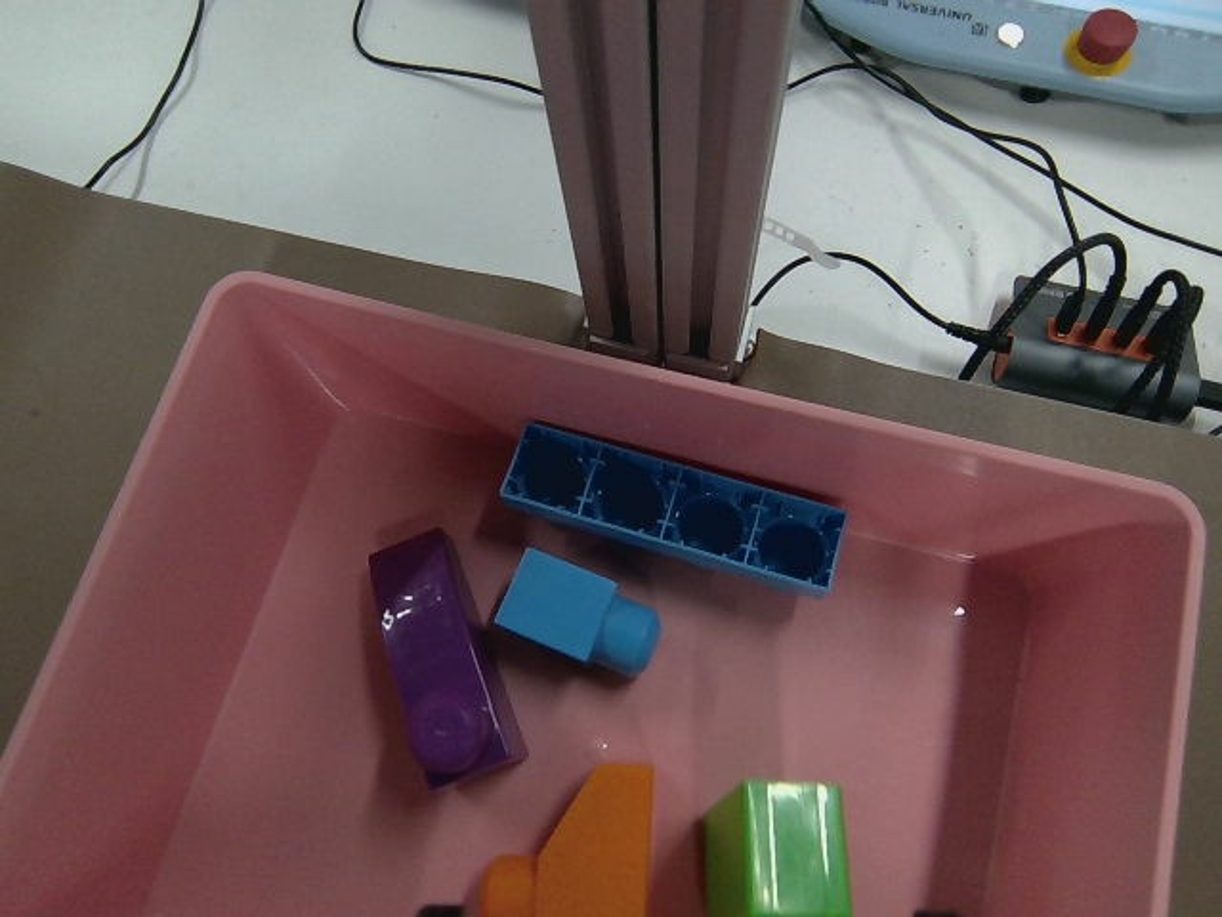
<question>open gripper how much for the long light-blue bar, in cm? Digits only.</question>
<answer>3.4</answer>
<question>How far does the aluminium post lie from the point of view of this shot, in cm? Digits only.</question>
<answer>25.2</answer>
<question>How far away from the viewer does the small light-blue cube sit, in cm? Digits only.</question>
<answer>32.5</answer>
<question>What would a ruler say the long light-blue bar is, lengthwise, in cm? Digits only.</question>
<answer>12.8</answer>
